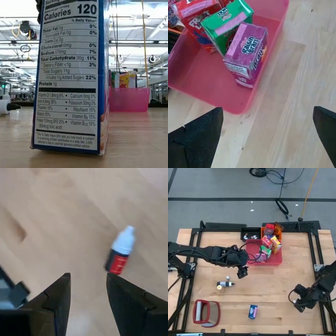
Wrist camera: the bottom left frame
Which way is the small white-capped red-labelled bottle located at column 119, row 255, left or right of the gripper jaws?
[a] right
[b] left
a
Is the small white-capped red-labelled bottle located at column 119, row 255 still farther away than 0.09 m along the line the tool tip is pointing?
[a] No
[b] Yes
a
